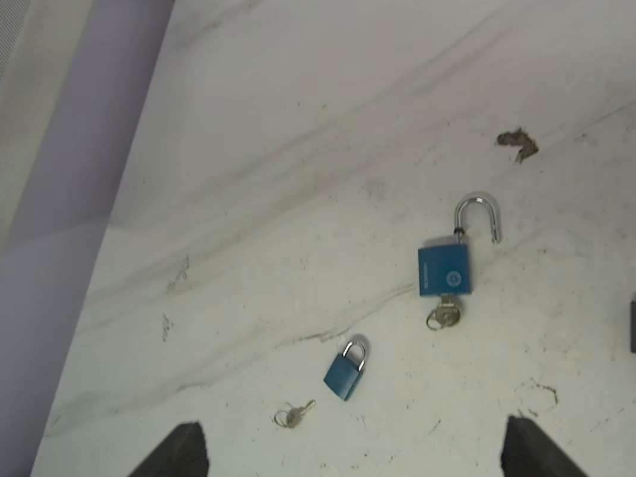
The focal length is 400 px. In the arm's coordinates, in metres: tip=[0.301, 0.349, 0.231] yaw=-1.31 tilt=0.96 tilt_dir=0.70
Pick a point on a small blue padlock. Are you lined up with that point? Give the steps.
Small blue padlock: pixel (342, 375)
Spot straight below the gripper: (510, 397)
Offset right in the picture: about -0.122 m
Offset up in the picture: about 0.013 m
Picture right, in the arm's axes = (cos(yaw), sin(yaw)) = (cos(-1.31), sin(-1.31)) = (0.258, -0.966)
Picture up, in the arm's axes = (-sin(yaw), cos(yaw)) = (0.966, 0.258)
Move = offset right * picture right + offset up * picture up = -0.122 * (0.258, -0.966) + 0.013 * (0.966, 0.258) = (-0.019, 0.121) m
Target = tip + move = (0.301, 0.349) + (-0.019, 0.121) = (0.282, 0.470) m
Length of the move = sqrt((-0.019)^2 + 0.121^2) = 0.122 m
Lined up (within 0.02 m)? 0.122 >= 0.02, so no
